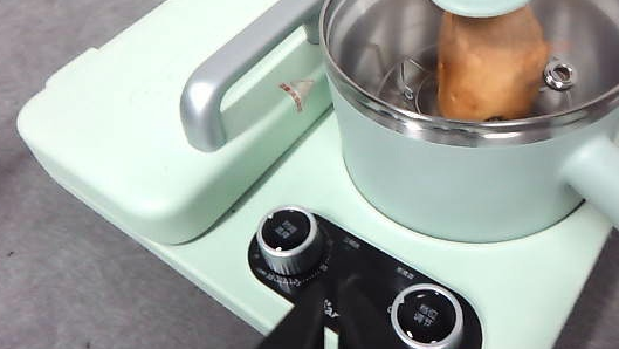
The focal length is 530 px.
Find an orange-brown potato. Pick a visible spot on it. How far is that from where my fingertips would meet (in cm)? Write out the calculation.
Where the fingertips would meet: pixel (332, 300), depth: about 12.3 cm
Orange-brown potato: pixel (492, 57), depth: about 25.4 cm
Forward = object depth - fingertip depth = 25.4 - 12.3 = 13.1 cm
Right of the fingertips: about 7.7 cm
Down from the fingertips: about -8.5 cm
Total distance = sqrt(forward^2 + right^2 + down^2) = sqrt(13.1^2 + 7.7^2 + (-8.5)^2) = 17.4 cm
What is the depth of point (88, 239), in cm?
38.8
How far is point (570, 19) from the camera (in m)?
0.277
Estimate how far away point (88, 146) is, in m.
0.322
